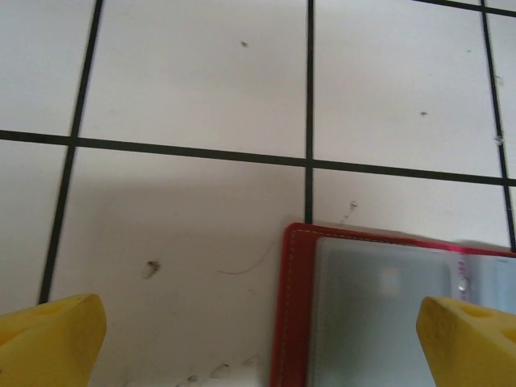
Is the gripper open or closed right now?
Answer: The gripper is open, with a wide gap between its two fingers.
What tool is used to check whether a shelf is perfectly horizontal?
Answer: A spirit level
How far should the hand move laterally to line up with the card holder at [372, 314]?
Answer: 1.8 in to the right.
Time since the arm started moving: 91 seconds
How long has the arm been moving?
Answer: The arm has been moving for 91 seconds.
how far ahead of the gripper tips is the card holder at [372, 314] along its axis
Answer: ~1.0 in.
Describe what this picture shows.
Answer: Two yellow gripper fingers reach in from the bottom corners over a white tiled surface with dark grout lines and small dirt specks, where a red-edged item with stitching and clear, plastic-looking panels lies at the lower right.
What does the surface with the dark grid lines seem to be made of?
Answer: It seems to be made of ceramic tiles.
